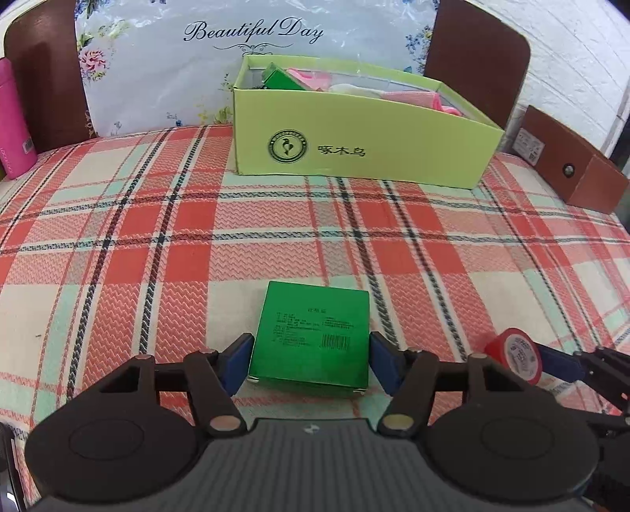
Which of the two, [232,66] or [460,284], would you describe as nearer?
[460,284]

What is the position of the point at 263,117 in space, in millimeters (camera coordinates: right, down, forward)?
(-39, -123, 218)

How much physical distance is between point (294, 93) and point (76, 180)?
256mm

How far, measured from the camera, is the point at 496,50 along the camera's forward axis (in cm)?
29.5

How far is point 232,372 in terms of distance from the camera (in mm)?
106

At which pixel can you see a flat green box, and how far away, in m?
(310, 335), 0.143 m

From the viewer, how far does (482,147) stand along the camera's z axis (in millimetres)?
257

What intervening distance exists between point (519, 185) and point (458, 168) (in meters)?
0.167

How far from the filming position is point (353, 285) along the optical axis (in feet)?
0.649

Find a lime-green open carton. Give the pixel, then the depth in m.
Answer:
[362, 138], 0.245 m

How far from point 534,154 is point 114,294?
0.641m

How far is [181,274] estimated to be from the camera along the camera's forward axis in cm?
18.7

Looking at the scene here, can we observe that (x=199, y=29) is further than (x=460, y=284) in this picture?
Yes

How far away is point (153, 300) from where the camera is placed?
17.2cm

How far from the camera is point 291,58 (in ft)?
0.982

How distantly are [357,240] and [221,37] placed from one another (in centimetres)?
30.0

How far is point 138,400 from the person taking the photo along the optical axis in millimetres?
61

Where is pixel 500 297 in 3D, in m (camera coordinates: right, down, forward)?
(0.161, 0.026, 0.210)

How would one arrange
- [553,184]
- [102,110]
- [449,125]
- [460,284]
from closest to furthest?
1. [460,284]
2. [449,125]
3. [102,110]
4. [553,184]
